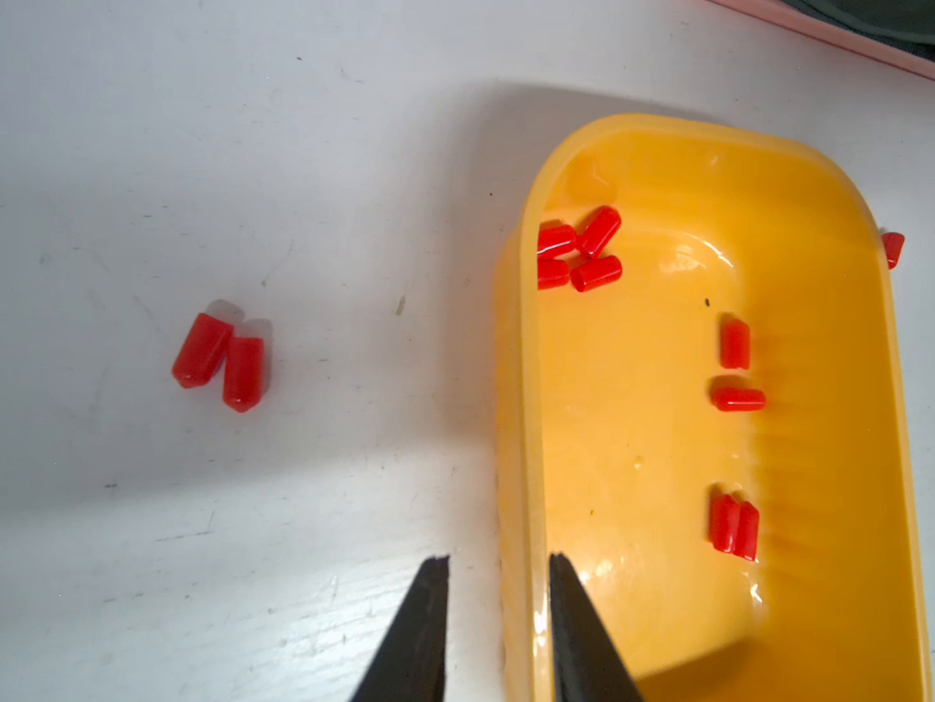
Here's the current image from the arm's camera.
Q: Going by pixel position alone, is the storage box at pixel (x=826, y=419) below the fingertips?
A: no
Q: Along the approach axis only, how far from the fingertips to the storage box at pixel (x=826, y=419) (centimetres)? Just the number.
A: 9.5
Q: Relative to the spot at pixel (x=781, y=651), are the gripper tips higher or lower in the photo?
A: higher
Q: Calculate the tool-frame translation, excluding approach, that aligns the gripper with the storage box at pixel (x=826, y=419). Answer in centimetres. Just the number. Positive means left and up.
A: -14.7, -3.4
